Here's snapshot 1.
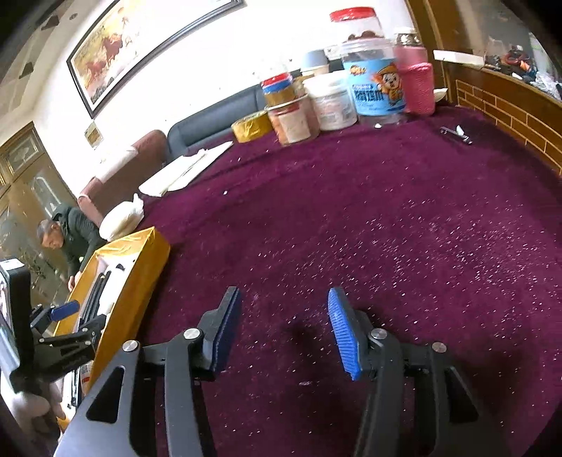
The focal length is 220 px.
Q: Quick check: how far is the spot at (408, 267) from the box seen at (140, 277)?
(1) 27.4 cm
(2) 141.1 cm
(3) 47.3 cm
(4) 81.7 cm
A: 1
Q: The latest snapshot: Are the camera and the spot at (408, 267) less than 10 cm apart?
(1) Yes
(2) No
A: 2
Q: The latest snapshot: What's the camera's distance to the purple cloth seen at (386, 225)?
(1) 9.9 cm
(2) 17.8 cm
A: 2
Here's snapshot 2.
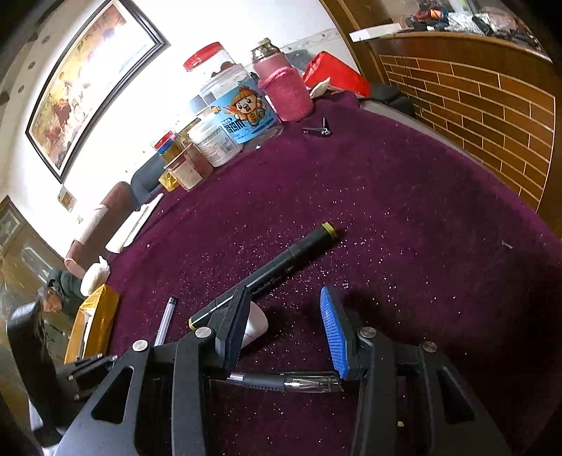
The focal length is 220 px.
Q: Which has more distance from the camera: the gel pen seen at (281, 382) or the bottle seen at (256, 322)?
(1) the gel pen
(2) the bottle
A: 2
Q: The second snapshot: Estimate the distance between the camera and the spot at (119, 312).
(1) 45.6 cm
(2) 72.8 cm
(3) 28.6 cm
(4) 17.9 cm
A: 3
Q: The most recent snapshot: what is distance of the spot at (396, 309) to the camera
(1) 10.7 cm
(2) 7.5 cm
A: 1
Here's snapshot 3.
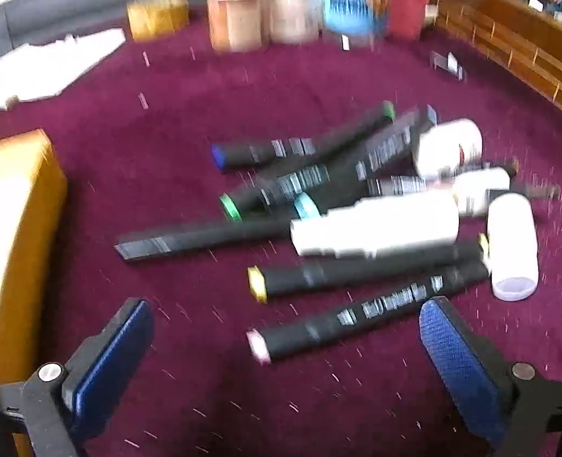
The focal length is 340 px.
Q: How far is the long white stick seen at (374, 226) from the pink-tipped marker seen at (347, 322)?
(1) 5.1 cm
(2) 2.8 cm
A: 1
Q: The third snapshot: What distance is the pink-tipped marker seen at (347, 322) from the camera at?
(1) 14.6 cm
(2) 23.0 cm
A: 1
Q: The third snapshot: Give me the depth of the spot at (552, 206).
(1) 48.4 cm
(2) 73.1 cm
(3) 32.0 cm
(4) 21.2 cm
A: 4
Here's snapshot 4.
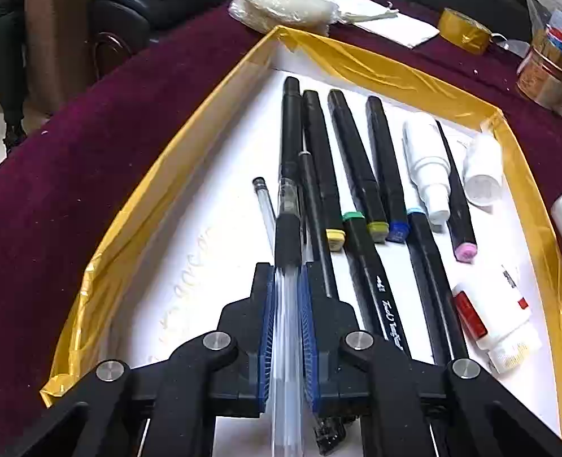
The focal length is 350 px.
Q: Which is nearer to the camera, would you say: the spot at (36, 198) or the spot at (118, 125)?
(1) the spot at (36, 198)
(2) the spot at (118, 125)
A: 1
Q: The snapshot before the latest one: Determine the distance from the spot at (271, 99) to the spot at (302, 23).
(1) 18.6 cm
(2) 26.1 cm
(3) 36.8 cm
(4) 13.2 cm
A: 1
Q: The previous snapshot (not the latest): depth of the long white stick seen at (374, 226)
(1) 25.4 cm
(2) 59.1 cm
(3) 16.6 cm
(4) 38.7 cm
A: 3
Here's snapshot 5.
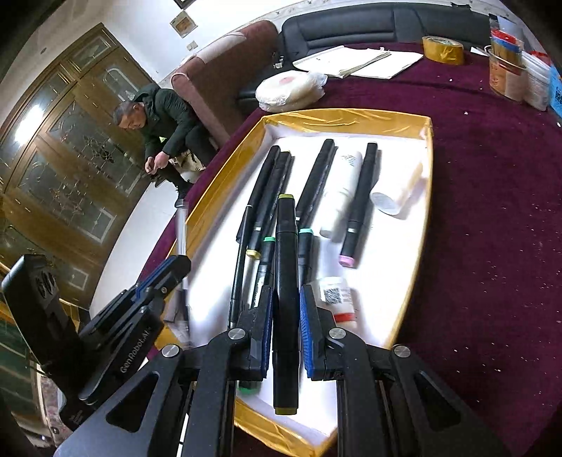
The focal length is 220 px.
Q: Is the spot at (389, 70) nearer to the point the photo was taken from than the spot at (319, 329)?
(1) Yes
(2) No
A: 2
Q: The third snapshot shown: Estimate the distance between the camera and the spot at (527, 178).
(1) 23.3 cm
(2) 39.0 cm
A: 1
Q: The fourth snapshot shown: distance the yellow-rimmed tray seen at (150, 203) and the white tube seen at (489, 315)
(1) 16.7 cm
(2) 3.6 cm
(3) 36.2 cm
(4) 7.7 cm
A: 1
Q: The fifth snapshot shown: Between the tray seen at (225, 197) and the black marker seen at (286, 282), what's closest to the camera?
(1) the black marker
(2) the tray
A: 1
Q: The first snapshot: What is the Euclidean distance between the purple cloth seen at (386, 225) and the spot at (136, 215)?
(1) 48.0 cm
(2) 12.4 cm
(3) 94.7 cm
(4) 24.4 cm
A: 1
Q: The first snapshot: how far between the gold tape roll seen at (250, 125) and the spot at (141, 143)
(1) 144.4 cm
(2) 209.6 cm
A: 1
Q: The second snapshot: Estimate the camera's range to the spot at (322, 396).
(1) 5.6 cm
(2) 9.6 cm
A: 2
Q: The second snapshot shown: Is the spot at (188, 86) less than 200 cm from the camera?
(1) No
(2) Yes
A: 2
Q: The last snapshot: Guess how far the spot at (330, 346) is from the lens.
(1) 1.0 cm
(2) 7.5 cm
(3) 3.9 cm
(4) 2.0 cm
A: 2
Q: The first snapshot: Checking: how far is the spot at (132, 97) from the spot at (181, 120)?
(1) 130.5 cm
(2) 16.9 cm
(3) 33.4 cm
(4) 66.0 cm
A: 4
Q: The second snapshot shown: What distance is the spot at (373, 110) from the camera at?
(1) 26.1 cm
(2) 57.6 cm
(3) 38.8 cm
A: 1
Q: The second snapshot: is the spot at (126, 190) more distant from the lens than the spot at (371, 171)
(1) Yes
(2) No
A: 1
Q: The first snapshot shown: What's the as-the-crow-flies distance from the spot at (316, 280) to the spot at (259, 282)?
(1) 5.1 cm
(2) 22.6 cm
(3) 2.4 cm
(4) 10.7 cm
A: 1
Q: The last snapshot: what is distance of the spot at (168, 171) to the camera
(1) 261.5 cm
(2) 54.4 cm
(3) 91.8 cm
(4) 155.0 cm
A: 4
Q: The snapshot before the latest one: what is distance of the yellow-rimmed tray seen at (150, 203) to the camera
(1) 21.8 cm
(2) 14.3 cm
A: 2
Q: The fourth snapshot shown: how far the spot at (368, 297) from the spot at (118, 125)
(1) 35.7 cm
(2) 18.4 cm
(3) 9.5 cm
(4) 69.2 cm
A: 2
